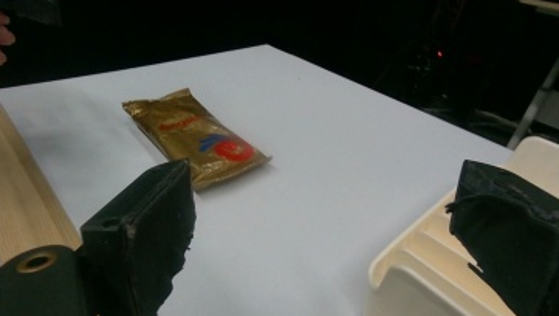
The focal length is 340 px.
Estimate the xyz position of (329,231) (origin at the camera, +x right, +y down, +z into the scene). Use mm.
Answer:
(46, 68, 310)

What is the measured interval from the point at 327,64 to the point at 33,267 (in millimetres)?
1748

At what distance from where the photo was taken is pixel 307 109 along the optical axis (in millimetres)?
517

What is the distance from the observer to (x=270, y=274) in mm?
267

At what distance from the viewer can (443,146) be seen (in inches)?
17.99

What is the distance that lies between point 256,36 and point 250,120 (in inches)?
41.93

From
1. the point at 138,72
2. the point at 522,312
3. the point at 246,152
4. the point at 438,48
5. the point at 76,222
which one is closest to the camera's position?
the point at 522,312

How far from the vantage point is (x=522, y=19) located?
68.19 inches

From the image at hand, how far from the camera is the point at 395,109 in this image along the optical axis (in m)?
0.54

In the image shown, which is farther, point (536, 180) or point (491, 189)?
point (536, 180)

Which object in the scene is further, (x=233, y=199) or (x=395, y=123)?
(x=395, y=123)

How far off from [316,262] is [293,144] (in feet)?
0.60

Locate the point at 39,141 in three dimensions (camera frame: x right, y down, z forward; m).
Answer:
(-0.274, -0.019, 0.391)

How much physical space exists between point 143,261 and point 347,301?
0.22 metres

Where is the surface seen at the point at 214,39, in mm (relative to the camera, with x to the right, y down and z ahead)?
(-246, -451, 1294)

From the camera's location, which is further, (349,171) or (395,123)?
(395,123)

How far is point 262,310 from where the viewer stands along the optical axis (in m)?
0.24

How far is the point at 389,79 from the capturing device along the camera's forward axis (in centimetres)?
164.6

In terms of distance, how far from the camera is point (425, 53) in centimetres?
182.9

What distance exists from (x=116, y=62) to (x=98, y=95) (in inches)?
25.92

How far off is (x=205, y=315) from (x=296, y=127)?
28.7cm

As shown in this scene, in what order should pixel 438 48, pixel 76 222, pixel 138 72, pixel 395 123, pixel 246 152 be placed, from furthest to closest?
pixel 438 48 → pixel 138 72 → pixel 395 123 → pixel 246 152 → pixel 76 222

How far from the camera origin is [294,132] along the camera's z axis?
45.6 cm
